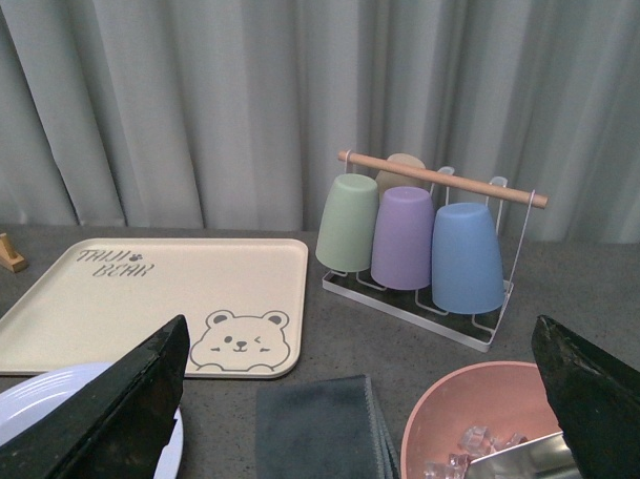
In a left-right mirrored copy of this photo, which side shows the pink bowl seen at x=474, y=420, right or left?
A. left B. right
A. left
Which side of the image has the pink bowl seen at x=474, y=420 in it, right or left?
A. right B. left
A. right
